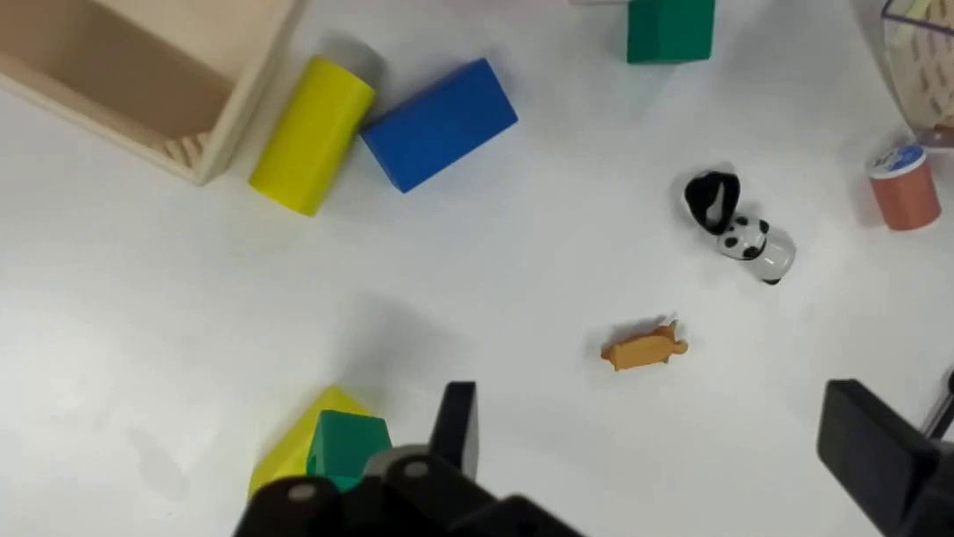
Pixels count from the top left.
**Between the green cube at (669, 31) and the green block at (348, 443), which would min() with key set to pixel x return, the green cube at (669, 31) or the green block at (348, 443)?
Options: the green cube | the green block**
the green block

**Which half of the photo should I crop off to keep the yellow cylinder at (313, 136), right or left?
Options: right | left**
right

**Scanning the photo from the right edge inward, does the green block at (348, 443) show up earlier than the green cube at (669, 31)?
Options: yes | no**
no

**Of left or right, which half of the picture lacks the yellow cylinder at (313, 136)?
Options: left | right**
right

